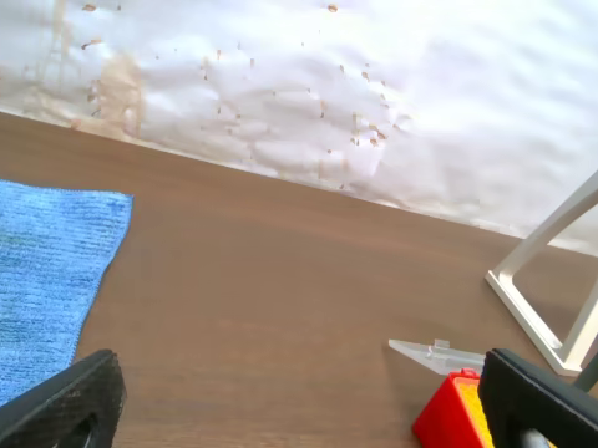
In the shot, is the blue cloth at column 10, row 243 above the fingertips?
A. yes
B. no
A
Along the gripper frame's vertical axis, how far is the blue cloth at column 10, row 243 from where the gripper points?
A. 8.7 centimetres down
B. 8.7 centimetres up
A
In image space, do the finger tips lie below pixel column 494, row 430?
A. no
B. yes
A
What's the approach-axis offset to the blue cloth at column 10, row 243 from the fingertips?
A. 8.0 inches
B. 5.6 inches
A
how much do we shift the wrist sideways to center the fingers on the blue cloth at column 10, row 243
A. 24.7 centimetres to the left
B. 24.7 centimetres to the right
A
